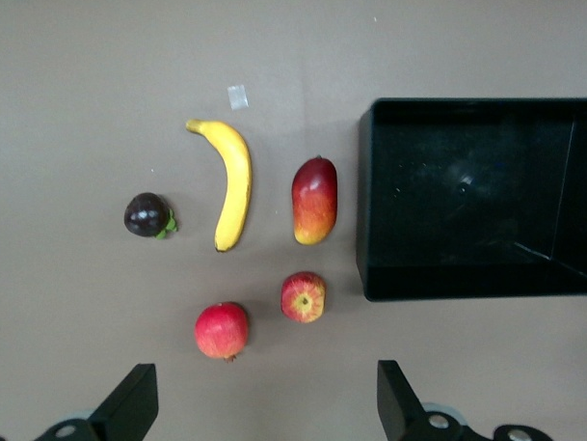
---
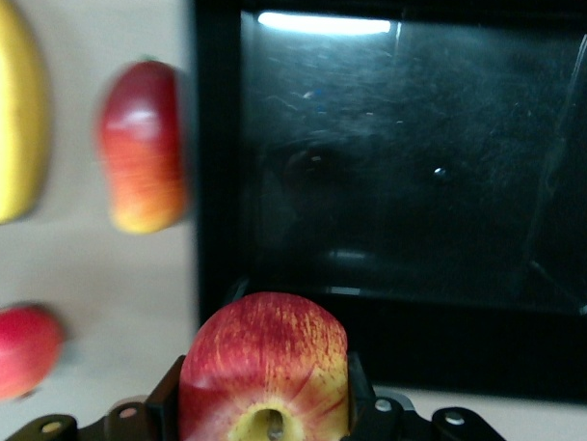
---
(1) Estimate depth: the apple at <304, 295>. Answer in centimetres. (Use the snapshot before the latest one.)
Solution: roughly 51.8 centimeters
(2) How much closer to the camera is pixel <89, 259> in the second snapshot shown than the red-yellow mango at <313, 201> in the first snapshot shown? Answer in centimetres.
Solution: 16.4 centimeters
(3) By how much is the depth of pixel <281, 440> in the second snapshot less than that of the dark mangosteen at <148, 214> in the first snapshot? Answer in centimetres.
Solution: 36.4 centimeters
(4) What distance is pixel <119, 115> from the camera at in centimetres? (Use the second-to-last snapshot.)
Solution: roughly 53.0 centimeters
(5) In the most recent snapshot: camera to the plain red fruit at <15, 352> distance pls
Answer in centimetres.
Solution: roughly 30.2 centimeters
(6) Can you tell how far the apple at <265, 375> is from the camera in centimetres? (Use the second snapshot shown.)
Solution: roughly 12.8 centimeters
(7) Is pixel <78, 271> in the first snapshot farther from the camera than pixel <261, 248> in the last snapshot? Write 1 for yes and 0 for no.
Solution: 1
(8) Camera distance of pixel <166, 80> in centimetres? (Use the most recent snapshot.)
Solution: roughly 23.5 centimeters
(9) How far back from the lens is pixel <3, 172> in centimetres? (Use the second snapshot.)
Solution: roughly 27.2 centimeters
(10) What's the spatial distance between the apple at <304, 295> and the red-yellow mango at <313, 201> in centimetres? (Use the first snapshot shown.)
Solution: roughly 13.2 centimeters
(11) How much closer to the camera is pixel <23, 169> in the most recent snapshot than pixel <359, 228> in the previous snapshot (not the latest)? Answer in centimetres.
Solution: 24.2 centimeters
